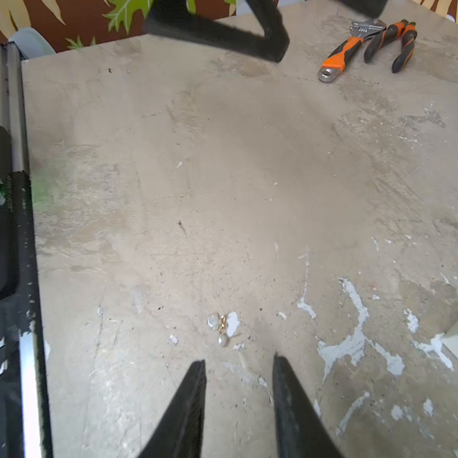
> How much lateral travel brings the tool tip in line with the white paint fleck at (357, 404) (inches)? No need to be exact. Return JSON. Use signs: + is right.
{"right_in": 3}
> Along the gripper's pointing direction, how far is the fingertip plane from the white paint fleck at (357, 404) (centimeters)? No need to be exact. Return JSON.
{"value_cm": 4}
